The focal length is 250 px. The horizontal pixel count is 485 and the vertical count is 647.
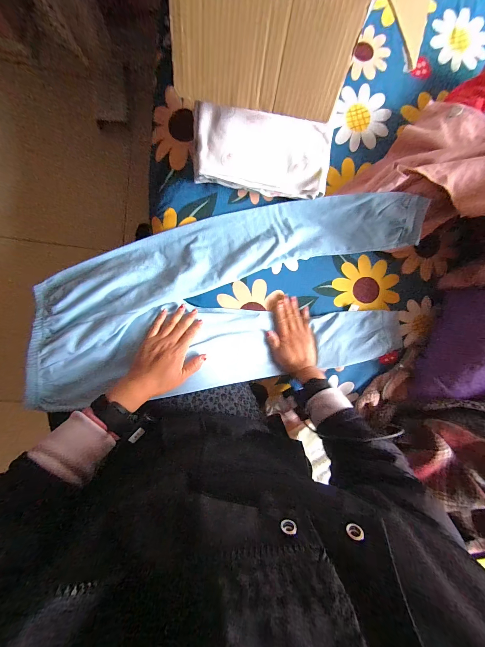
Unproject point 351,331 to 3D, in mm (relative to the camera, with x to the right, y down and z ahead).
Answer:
(240, 18, 551)

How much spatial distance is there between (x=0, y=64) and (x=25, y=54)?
0.130 metres

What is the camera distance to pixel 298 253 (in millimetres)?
534

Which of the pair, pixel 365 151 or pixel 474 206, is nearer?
pixel 474 206

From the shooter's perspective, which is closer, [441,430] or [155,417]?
[155,417]

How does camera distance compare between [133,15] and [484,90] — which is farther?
[133,15]

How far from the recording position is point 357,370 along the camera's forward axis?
0.551 metres

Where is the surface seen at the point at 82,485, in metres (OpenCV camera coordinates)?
(-0.209, 0.211, 0.325)

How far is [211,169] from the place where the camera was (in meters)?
0.459

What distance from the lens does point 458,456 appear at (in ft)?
1.539

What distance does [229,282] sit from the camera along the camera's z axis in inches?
20.27

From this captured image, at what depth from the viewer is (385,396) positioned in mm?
538

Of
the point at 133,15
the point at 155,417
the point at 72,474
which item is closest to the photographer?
the point at 72,474

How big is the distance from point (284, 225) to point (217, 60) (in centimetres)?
34.2

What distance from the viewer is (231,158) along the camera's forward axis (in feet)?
1.508

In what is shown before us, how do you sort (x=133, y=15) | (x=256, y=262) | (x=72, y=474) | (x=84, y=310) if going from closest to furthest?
(x=72, y=474)
(x=84, y=310)
(x=256, y=262)
(x=133, y=15)

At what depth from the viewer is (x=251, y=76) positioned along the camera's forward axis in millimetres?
509

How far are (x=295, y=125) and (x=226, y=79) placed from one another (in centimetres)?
18.6

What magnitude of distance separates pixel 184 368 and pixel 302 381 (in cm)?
24.4

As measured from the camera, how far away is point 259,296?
0.540 meters

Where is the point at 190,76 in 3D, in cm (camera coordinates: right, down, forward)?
(-10.1, -48.3, 48.8)

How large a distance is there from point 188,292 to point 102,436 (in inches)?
10.73

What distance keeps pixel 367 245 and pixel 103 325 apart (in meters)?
0.542
